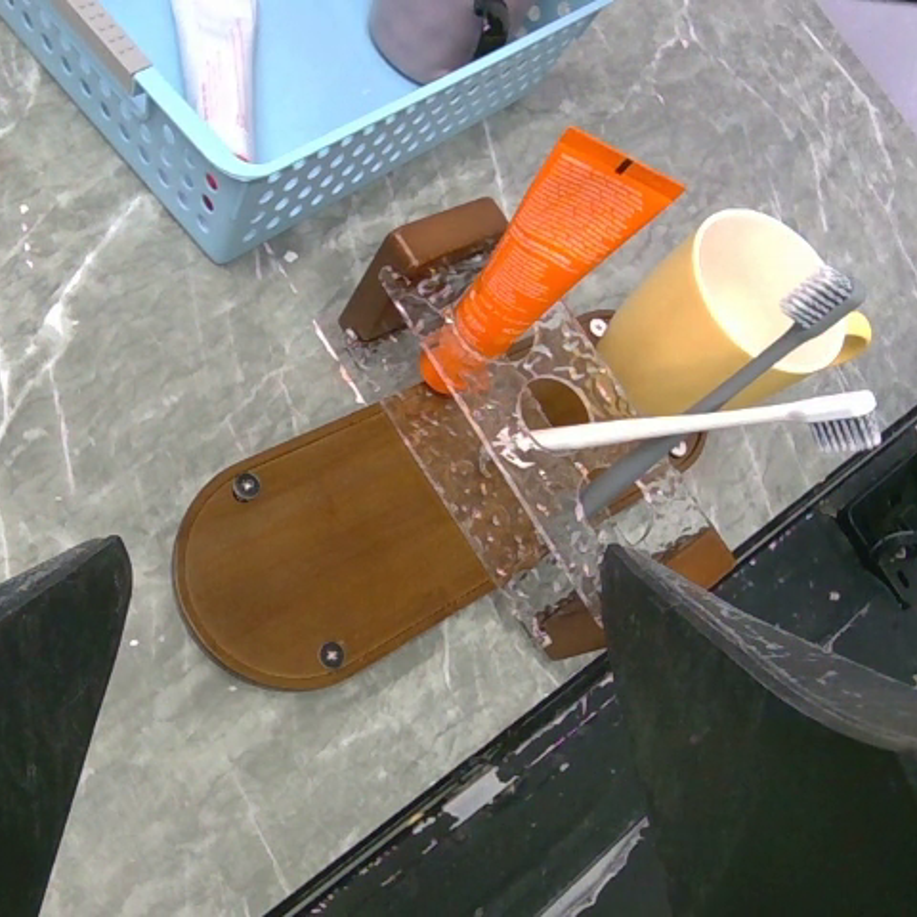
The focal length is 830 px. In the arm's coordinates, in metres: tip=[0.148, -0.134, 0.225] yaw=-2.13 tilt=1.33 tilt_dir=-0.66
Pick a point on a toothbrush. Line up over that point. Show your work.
Toothbrush: pixel (828, 295)
Spot straight below the gripper: (186, 708)
Gap right in the image ≈ 0.153 m
Gap up in the image ≈ 0.105 m
Image right, in the arm's axes = (cos(yaw), sin(yaw)) = (cos(-2.13), sin(-2.13)) = (-0.531, -0.848)
Image up, in the arm's axes = (-sin(yaw), cos(yaw)) = (0.848, -0.531)
Move = gap right × image right + gap up × image up = 0.153 × (-0.531, -0.848) + 0.105 × (0.848, -0.531) = (0.008, -0.185) m
Target = tip + move = (0.148, -0.134) + (0.008, -0.185) = (0.156, -0.319) m
Distance to move = √(0.008² + (-0.185)²) = 0.185 m
Already lined up (within 0.02 m)? 0.185 ≥ 0.02, so no
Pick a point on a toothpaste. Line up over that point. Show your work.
Toothpaste: pixel (220, 104)
Spot straight below the gripper: (186, 708)
Gap right in the image ≈ -0.020 m (as if seen from straight overhead; perspective puts the point's pixel right of the landing spot)
Gap up in the image ≈ 0.284 m
Image right, in the arm's axes = (cos(yaw), sin(yaw)) = (cos(-2.13), sin(-2.13)) = (-0.531, -0.848)
Image up, in the arm's axes = (-sin(yaw), cos(yaw)) = (0.848, -0.531)
Move = gap right × image right + gap up × image up = -0.020 × (-0.531, -0.848) + 0.284 × (0.848, -0.531) = (0.251, -0.134) m
Target = tip + move = (0.148, -0.134) + (0.251, -0.134) = (0.399, -0.268) m
Distance to move = √(0.251² + (-0.134)²) = 0.285 m
Already lined up (within 0.02 m)? 0.285 ≥ 0.02, so no
